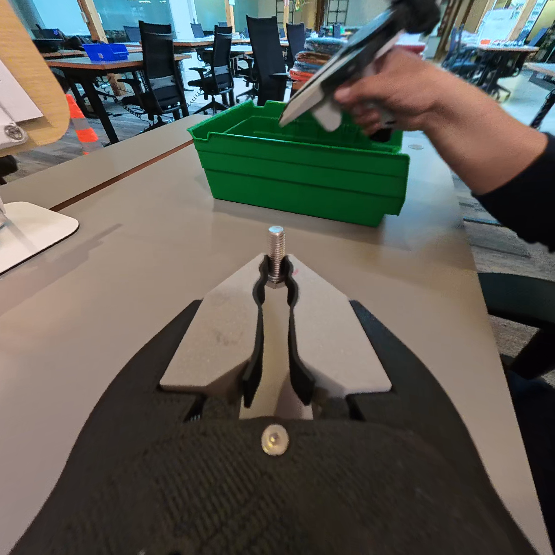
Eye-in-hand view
| camera range to the spot at pixel x=403, y=98 (millimeters) | 275 |
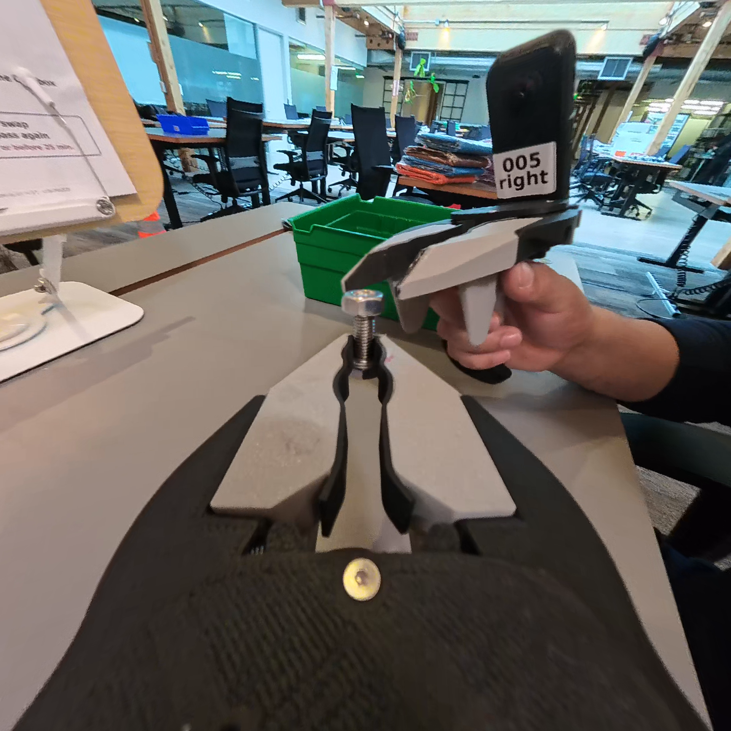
| camera range to the spot at pixel x=238, y=365 (millimeters) | 308 |
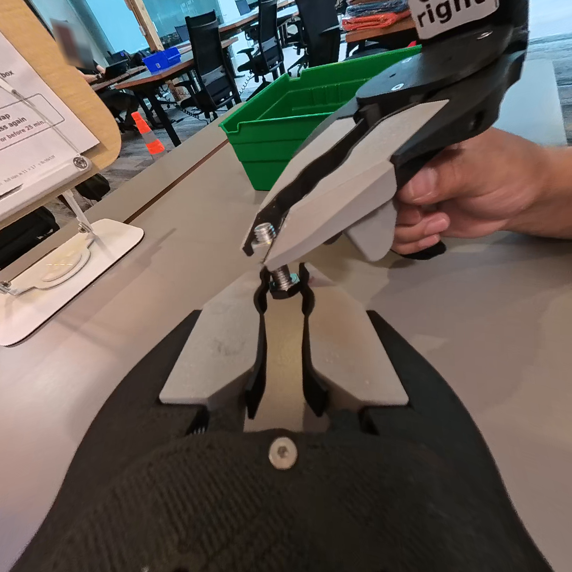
| camera range to the spot at pixel x=138, y=337 (millimeters) | 257 |
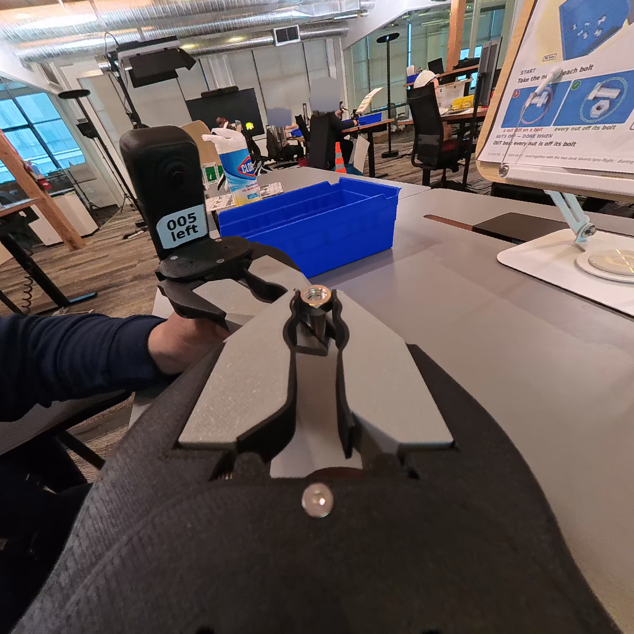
| camera range to the spot at pixel x=503, y=204 (millimeters) | 567 |
